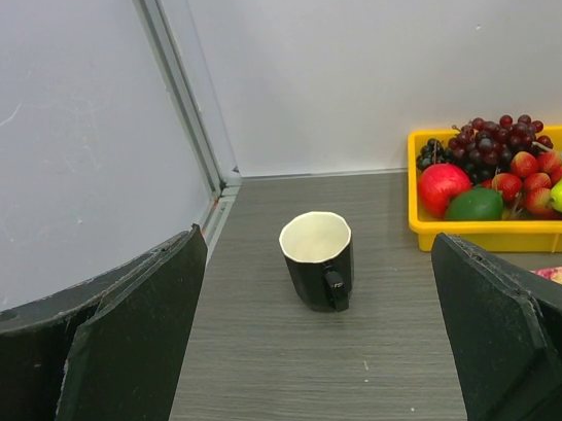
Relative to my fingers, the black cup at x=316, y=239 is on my left.
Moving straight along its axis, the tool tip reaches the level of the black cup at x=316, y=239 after 200 mm.
